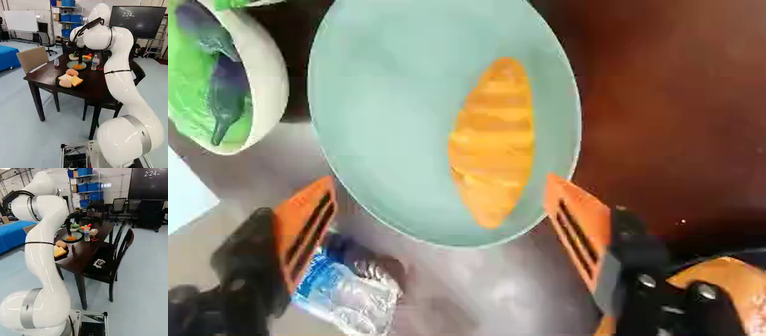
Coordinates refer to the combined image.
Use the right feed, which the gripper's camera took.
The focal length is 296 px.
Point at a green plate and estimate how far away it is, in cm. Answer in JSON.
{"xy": [372, 108], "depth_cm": 28.9}
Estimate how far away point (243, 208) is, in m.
0.461
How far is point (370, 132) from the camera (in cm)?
29.8
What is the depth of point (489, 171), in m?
0.215
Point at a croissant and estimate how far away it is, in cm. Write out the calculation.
Pixel: (497, 143)
Edge pixels: (448, 143), (534, 143)
Span in the image = 534 - 448 = 86 px
True span ≈ 6.3 cm
Depth = focal length · true span / span in the image = 296 · 6.3 / 86 = 21.7 cm
